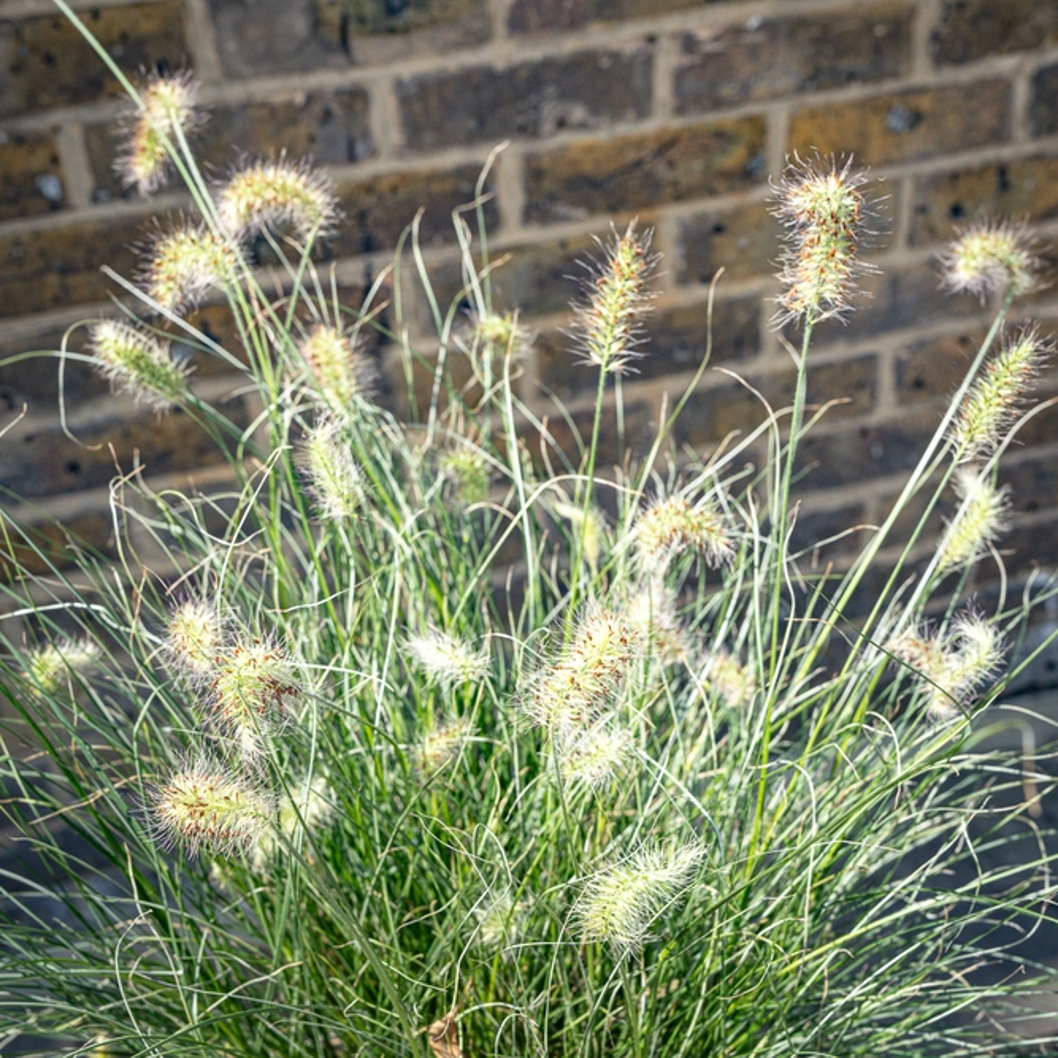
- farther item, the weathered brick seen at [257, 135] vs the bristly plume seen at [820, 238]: weathered brick
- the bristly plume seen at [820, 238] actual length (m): 0.08
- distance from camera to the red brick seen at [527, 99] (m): 1.48
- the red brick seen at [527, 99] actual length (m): 0.20
